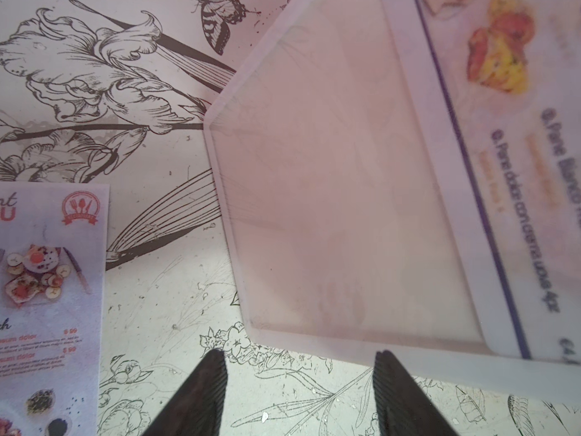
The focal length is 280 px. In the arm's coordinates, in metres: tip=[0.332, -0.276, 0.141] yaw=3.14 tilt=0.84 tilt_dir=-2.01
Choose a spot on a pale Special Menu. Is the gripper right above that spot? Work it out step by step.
Pale Special Menu: at (8, 240)
Where the gripper would land: (228, 325)
Gap right in the image ≈ -0.134 m
Gap up in the image ≈ 0.052 m
Image right, in the arm's axes = (cos(yaw), sin(yaw)) = (cos(3.14), sin(3.14)) = (-1.000, 0.002)
Image up, in the arm's axes = (-sin(yaw), cos(yaw)) = (-0.002, -1.000)
Move = gap right × image right + gap up × image up = -0.134 × (-1.000, 0.002) + 0.052 × (-0.002, -1.000) = (0.134, -0.052) m
Goal = tip + move = (0.332, -0.276) + (0.134, -0.052) = (0.466, -0.328) m
Distance to move = √(0.134² + (-0.052)²) = 0.144 m
Lined up (within 0.02 m)? 0.144 ≥ 0.02, so no
